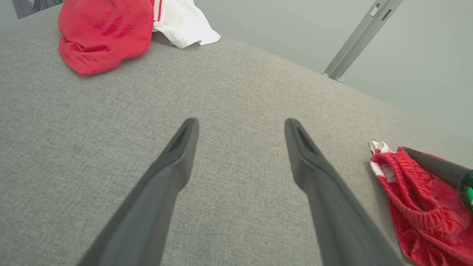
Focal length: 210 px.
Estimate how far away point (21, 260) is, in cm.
12.2
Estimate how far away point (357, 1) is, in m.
0.578
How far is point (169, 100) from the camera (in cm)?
23.4
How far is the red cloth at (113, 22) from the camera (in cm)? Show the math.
Actual size: about 11.8 cm
Opposite edges: (61, 9), (151, 32)
Size in the image = sqrt((151 - 61)^2 + (32 - 9)^2) = 93 px
Distance = focal length * actual size / size in the image = 210 * 11.8 / 93 = 26.6 cm
